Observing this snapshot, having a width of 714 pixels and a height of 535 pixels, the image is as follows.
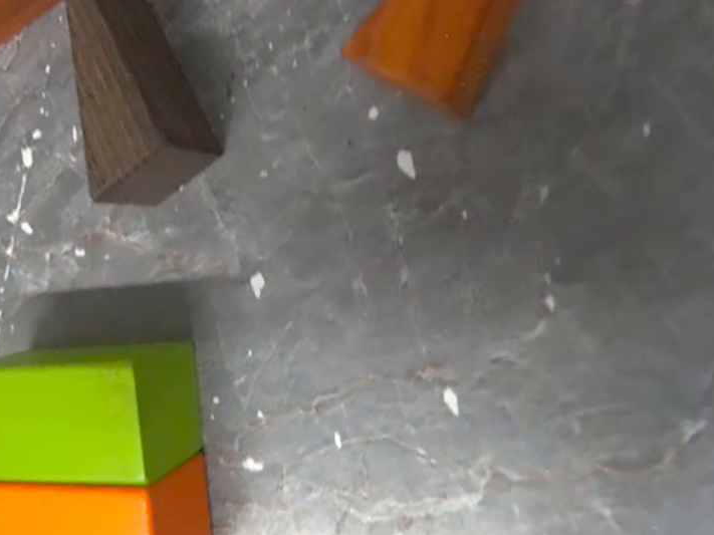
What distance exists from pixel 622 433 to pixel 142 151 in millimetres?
129

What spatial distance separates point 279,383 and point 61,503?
0.206ft

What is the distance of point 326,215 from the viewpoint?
0.177m

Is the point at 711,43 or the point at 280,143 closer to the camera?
the point at 711,43

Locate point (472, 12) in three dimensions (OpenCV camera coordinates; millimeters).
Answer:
(22, -47, 135)

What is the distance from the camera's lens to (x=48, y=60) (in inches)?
7.89

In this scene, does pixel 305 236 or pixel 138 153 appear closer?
pixel 138 153

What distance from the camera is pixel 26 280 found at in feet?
0.680

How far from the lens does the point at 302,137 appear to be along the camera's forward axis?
0.178 metres

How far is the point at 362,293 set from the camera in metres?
0.176

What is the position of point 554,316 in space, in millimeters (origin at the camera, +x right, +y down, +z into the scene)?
(46, 11, 162)

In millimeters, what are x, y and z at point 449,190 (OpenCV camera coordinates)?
(22, -18, 168)

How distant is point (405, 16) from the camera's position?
139 millimetres

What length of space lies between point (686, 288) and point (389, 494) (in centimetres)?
8.6

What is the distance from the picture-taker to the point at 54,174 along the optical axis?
202mm

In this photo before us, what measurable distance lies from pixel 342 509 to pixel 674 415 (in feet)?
0.278

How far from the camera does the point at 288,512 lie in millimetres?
185

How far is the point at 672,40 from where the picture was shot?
0.152m

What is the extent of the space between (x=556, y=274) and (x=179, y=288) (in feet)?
0.337

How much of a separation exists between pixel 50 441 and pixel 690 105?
17.1 cm
